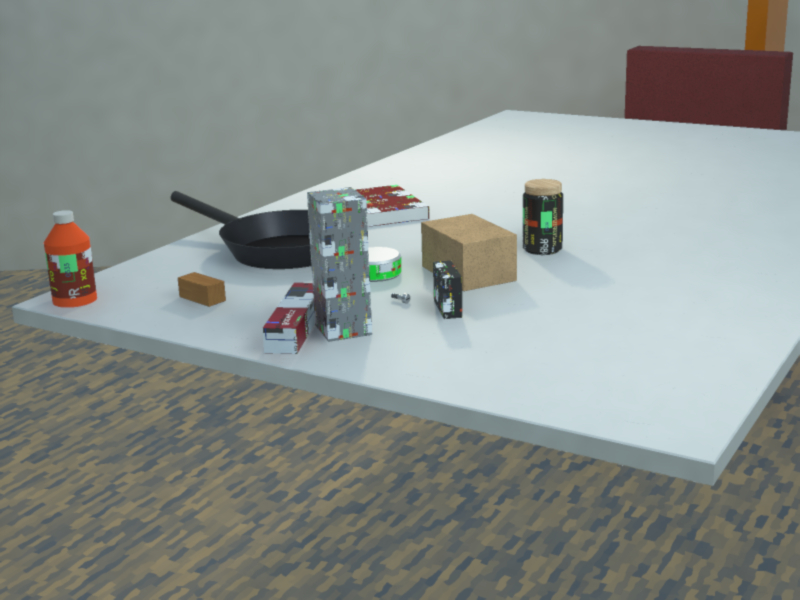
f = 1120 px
depth of the bottle at pixel x=69, y=263
(1) 2.69 meters
(2) 1.12 meters
(3) 0.72 meters
(4) 1.73 meters
Answer:
(4) 1.73 meters
What's the camera depth reading for the spot at pixel x=291, y=390?
(1) 3.64 meters
(2) 6.81 meters
(3) 1.04 meters
(4) 1.95 meters
Answer:
(1) 3.64 meters
Estimate the real-world distance between the bottle at pixel x=69, y=263 and the spot at pixel x=279, y=235.
(1) 0.27 meters
(2) 0.45 meters
Answer:
(2) 0.45 meters
closest to cam between the jar at pixel x=542, y=217 and the box at pixel x=447, y=289?
(1) the jar
(2) the box
Answer:
(2) the box
Tell me which of the block at pixel x=201, y=289 and the spot at pixel x=279, y=235 is more distant from the lens.
(1) the block at pixel x=201, y=289
(2) the spot at pixel x=279, y=235
Answer:
(2) the spot at pixel x=279, y=235
delta depth the spot at pixel x=32, y=413 vs the spot at pixel x=220, y=487?
(1) 0.91 meters
(2) 0.48 meters
(3) 0.26 meters
(4) 0.14 meters
Answer:
(2) 0.48 meters
The spot at pixel x=446, y=219 closer than the spot at pixel x=389, y=171?
(1) Yes
(2) No
Answer:
(1) Yes
